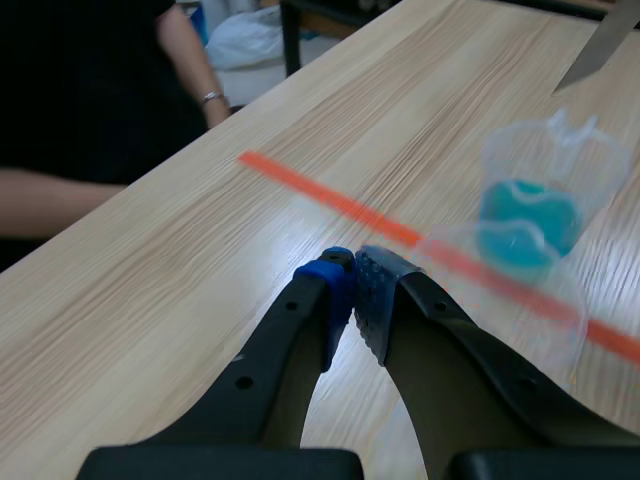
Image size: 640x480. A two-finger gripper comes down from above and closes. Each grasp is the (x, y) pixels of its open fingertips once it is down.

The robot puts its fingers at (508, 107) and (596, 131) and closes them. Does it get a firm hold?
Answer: No

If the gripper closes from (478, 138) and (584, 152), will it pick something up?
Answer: Yes

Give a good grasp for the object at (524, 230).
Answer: [[473, 198], [589, 229]]

